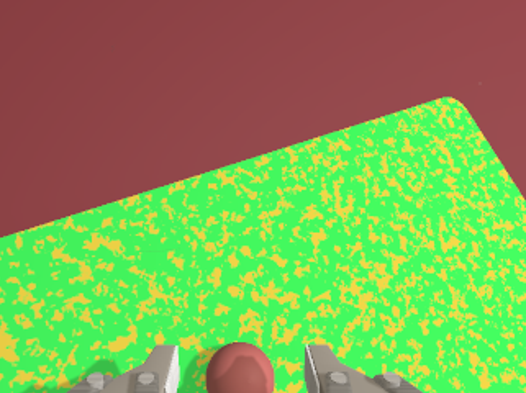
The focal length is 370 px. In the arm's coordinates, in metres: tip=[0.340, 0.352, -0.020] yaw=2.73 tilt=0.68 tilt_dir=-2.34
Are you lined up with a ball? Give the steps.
Ball: at (240, 379)
Where the gripper would land if it went straight down: (222, 358)
Error right in the image ≈ 0.005 m
Error up in the image ≈ -0.007 m
Image right, in the arm's axes = (cos(yaw), sin(yaw)) = (cos(2.73), sin(2.73)) = (-0.916, 0.400)
Image up, in the arm's axes = (-sin(yaw), cos(yaw)) = (-0.400, -0.916)
Move = error right × image right + error up × image up = 0.005 × (-0.916, 0.400) + (-0.007) × (-0.400, -0.916) = (-0.002, 0.008) m
Target = tip + move = (0.340, 0.352) + (-0.002, 0.008) = (0.338, 0.360) m
Length of the move = √((-0.002)² + 0.008²) = 0.008 m
Lined up (within 0.02 m)? 0.008 < 0.02, so yes
